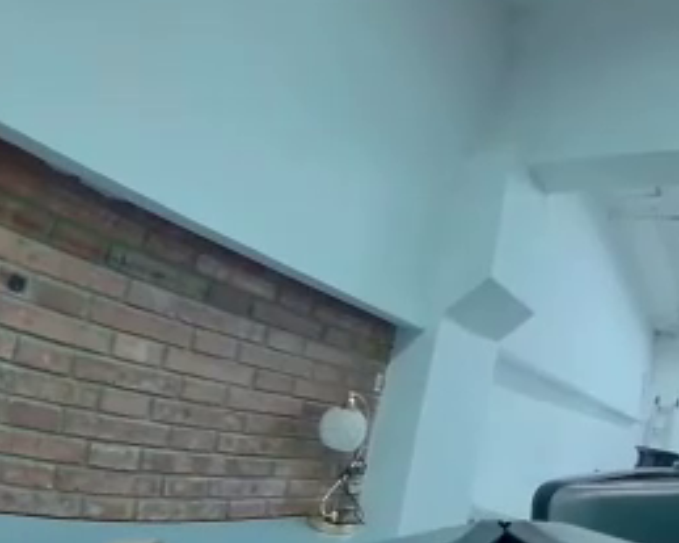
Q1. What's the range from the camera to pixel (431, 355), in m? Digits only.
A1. 1.24

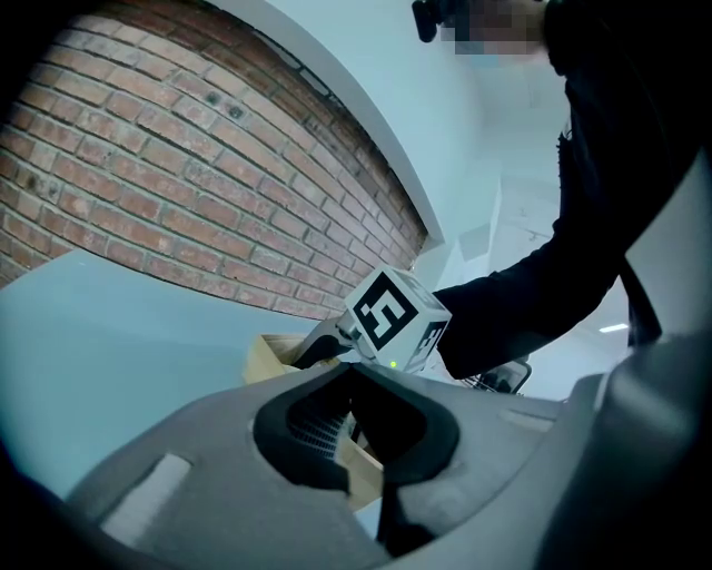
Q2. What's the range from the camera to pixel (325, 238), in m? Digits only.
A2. 0.54

